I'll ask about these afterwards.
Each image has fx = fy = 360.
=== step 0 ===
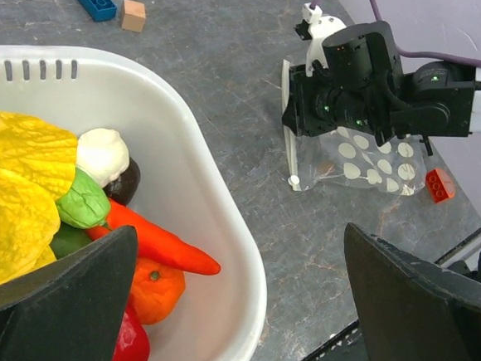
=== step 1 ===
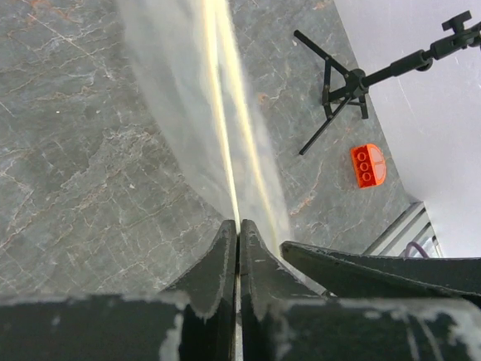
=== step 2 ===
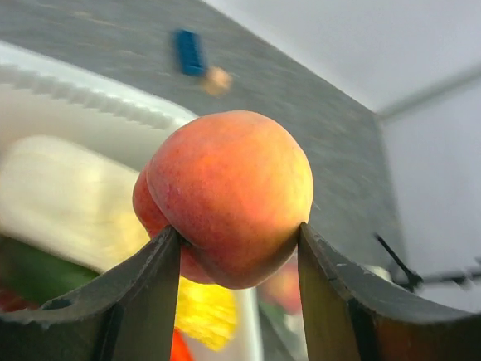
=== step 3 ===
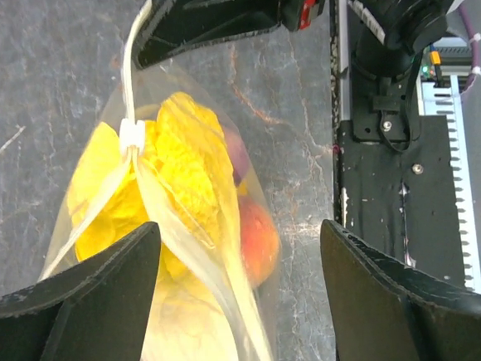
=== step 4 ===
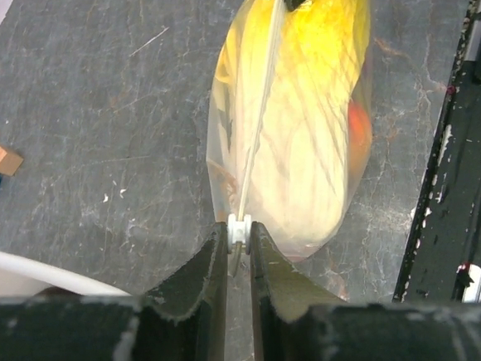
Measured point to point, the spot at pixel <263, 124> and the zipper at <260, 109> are 1.0 cm apart.
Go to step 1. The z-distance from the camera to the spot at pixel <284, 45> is 50.9 cm.
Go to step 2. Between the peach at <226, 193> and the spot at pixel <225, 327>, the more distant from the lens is the spot at pixel <225, 327>.
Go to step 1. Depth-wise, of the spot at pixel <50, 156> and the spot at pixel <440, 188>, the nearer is the spot at pixel <50, 156>.
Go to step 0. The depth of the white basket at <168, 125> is 33.4 cm.
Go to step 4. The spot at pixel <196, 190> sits 42.4 cm from the camera.
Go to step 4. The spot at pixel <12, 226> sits 48.5 cm from the camera.
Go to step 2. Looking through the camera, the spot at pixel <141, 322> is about 8.0 cm away.
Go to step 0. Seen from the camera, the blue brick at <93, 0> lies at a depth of 50.3 cm.
